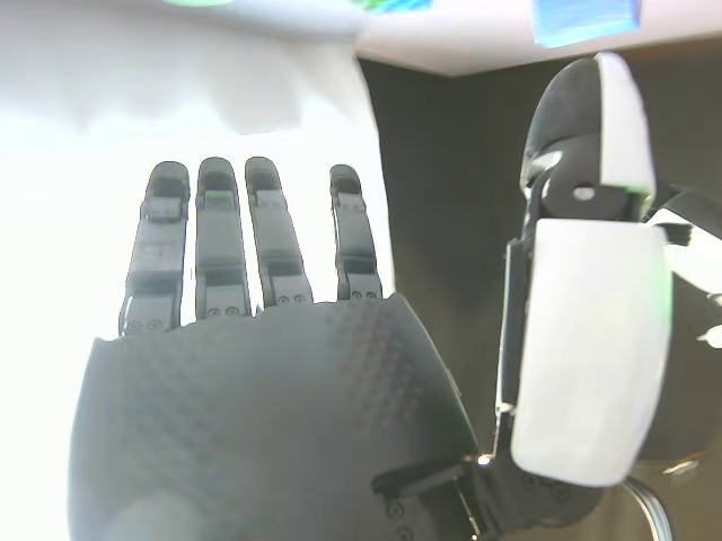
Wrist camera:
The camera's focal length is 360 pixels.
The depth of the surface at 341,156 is forty-seven centimetres.
